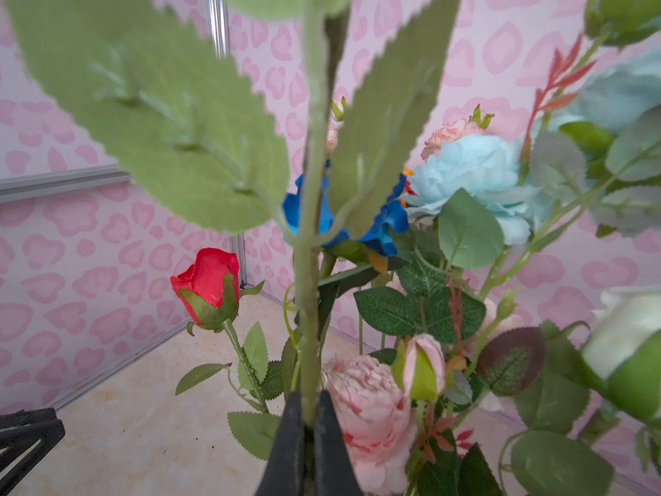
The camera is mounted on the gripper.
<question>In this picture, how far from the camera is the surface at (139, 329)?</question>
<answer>~27.0 inches</answer>
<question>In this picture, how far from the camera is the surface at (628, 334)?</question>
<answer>~5.0 inches</answer>
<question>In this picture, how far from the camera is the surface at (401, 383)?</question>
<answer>~5.7 inches</answer>
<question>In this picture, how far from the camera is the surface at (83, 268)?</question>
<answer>~21.4 inches</answer>
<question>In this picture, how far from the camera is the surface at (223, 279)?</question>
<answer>~8.6 inches</answer>
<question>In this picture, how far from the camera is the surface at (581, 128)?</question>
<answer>~5.2 inches</answer>
